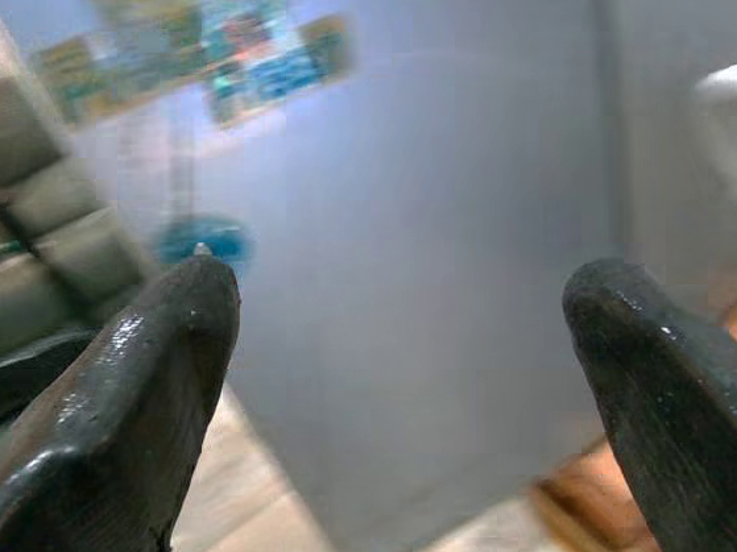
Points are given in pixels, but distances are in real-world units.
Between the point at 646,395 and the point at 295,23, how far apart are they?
366 millimetres

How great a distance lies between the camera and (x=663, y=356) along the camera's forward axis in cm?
6.9

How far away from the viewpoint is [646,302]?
7.6 cm

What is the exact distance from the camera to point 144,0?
12.96 inches

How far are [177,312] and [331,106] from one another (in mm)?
361

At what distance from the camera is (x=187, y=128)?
370 millimetres

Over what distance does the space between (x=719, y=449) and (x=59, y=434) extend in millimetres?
73

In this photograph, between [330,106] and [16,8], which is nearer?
[16,8]

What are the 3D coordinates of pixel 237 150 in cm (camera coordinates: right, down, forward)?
(-9.6, -9.2, 39.0)

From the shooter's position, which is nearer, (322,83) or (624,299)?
(624,299)

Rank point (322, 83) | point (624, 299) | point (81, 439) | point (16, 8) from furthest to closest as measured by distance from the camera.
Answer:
1. point (322, 83)
2. point (16, 8)
3. point (624, 299)
4. point (81, 439)

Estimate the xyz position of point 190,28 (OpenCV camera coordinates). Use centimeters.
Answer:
(-11.7, -16.3, 34.5)

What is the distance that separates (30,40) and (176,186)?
12.1cm

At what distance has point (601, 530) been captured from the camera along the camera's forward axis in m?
0.832

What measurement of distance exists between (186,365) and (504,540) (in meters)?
0.978

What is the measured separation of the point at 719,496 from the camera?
0.063m

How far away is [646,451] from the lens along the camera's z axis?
0.077 metres

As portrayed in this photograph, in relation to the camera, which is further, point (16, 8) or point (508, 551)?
point (508, 551)

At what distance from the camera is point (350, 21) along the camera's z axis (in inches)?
15.27

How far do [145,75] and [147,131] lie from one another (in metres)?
0.036

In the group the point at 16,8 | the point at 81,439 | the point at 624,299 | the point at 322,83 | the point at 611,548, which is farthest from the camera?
the point at 611,548

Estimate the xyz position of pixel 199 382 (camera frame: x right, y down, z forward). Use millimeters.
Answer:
(-25, 15, 79)

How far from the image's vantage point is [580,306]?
91 millimetres
